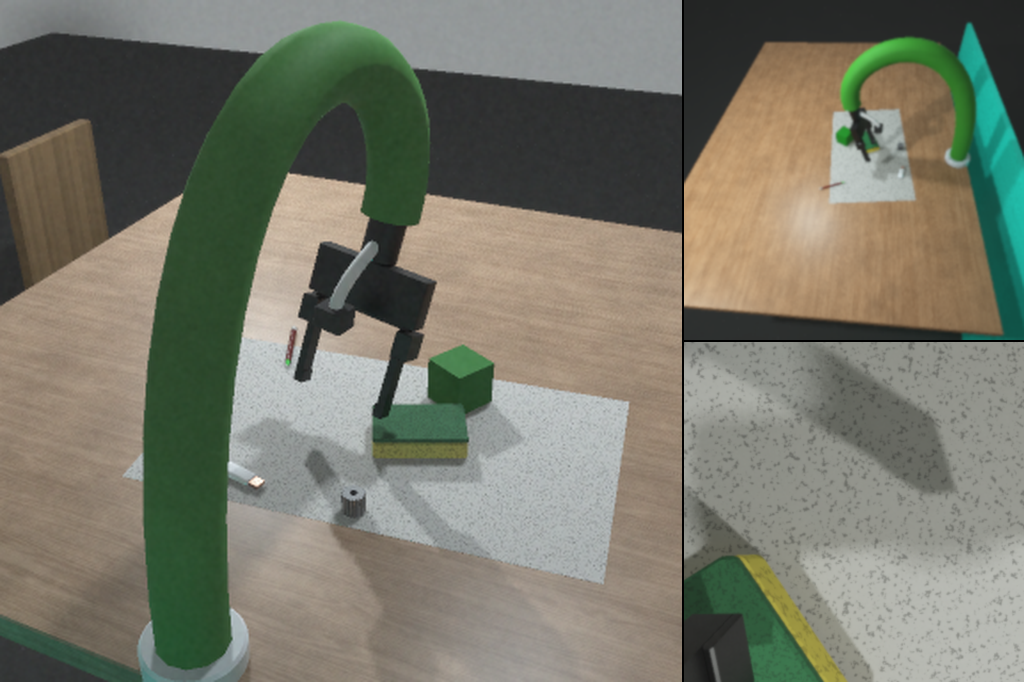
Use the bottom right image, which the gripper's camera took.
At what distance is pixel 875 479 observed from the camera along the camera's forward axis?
0.485ft

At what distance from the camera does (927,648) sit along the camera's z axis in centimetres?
14.1

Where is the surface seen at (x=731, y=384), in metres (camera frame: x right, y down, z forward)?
(-0.039, -0.042, 0.156)

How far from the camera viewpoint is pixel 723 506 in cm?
15.3

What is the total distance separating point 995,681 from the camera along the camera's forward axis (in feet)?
0.450

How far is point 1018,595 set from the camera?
139mm

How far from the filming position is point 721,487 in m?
0.153

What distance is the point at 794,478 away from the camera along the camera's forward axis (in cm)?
15.1

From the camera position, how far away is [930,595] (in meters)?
0.142

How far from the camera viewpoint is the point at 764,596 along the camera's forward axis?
0.411 feet
